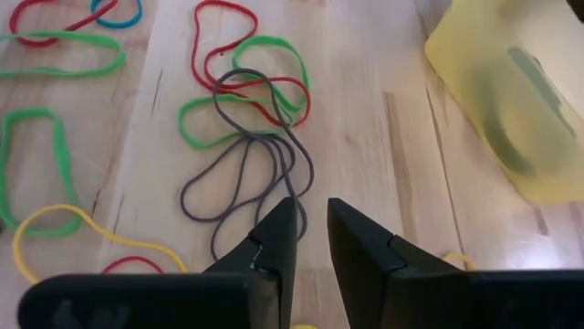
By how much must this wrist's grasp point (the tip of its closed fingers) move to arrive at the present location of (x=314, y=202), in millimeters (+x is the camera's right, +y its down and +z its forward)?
(5, 6, 79)

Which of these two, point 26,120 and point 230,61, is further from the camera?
point 230,61

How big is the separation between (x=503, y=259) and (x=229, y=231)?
19.2 centimetres

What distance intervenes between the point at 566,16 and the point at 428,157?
193mm

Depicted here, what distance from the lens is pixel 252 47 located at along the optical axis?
0.221m

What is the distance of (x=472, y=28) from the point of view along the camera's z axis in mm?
220

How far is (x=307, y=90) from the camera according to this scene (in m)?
0.220

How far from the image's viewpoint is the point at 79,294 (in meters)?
0.034

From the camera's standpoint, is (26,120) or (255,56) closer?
(26,120)

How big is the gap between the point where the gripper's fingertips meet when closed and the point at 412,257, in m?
0.047

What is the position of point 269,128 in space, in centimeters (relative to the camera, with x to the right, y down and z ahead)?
(-1.4, -2.3, 20.0)

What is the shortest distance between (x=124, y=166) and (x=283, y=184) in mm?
92

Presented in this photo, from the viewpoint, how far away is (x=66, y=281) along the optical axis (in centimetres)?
3.4

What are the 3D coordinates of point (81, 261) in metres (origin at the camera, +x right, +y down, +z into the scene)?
(-0.102, 0.049, 0.144)

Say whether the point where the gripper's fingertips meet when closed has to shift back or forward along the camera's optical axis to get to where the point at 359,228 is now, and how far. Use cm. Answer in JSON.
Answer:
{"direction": "back", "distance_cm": 2.9}

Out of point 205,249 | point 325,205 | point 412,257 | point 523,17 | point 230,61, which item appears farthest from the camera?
point 523,17

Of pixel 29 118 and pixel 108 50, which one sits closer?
pixel 29 118

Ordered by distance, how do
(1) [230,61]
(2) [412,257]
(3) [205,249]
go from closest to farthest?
(2) [412,257] < (3) [205,249] < (1) [230,61]

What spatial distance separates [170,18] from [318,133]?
0.442ft

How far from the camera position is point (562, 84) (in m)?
0.279

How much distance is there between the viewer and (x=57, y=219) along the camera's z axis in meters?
0.148

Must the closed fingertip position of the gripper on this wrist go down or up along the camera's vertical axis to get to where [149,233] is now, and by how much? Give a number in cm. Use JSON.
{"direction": "down", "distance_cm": 1.9}

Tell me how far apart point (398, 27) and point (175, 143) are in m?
0.226

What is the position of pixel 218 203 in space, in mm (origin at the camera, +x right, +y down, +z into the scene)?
(-41, 23, 172)

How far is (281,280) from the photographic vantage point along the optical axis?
0.057 m

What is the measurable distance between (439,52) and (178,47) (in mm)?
212

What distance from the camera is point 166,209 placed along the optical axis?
0.537 ft
